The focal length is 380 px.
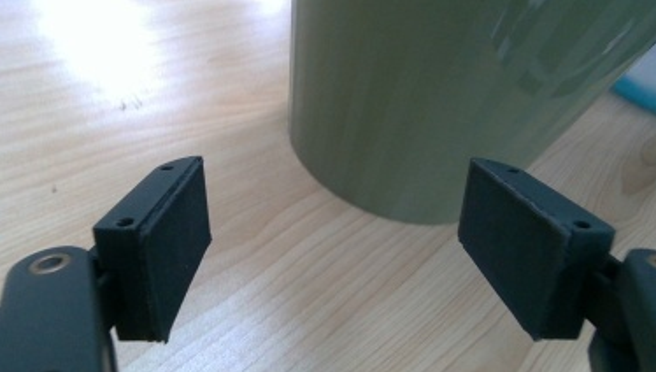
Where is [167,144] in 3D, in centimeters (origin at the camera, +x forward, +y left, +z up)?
(24.4, 10.5, 2.7)

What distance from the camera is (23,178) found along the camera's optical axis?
0.678 feet

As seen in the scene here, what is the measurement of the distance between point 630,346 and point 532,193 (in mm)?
34

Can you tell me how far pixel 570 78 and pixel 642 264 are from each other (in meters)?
0.115

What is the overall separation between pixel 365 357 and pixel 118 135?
7.88 inches

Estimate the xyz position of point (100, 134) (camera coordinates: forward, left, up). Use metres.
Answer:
(0.239, 0.147, 0.033)

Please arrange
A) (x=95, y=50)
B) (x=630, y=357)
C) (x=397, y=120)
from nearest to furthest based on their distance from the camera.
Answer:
(x=630, y=357), (x=397, y=120), (x=95, y=50)

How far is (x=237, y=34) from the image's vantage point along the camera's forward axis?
353mm

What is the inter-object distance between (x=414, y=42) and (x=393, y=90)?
0.024m

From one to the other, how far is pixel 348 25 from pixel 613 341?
0.460 feet

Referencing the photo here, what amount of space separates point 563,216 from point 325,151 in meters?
0.157

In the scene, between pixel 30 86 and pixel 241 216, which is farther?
pixel 30 86

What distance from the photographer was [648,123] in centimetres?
37.4

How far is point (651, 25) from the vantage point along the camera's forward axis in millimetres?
147

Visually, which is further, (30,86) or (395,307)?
(30,86)

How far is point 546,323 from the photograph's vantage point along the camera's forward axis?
0.081 meters

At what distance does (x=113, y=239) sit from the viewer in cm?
6.8

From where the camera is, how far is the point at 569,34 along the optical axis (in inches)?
5.46

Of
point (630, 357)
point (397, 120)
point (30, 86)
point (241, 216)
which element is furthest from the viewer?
point (30, 86)

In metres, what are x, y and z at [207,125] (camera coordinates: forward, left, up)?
(0.263, 0.084, 0.042)

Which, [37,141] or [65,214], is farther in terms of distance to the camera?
[37,141]

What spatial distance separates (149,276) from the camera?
2.80 inches

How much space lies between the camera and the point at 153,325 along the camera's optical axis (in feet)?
0.245
